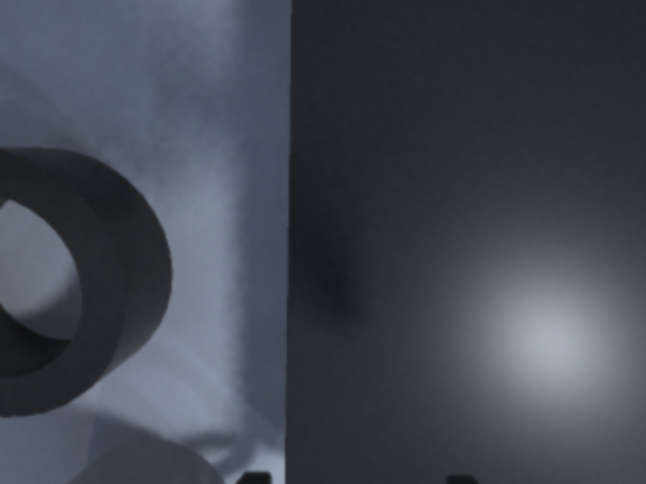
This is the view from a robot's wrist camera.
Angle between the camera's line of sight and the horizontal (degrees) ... 79
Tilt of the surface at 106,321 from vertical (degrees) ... 90
